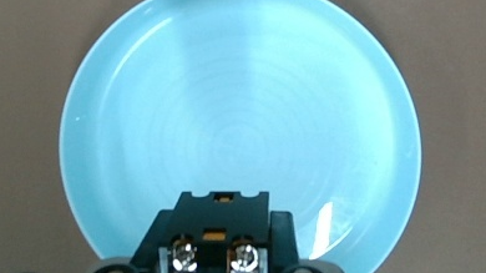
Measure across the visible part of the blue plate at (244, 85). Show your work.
Actual span ≈ 18.2 cm
Edges: (66, 103), (418, 146)
Span in the image = √((418 - 66)² + (146 - 103)²) = 355 px
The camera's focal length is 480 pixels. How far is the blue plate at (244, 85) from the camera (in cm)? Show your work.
Depth = focal length · actual span / span in the image = 480 · 18.2 / 355 = 24.6 cm
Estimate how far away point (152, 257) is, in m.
0.130
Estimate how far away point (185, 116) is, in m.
0.262
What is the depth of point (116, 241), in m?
0.268
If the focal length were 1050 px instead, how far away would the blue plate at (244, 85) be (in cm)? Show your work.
Depth = focal length · actual span / span in the image = 1050 · 18.2 / 355 = 53.8 cm
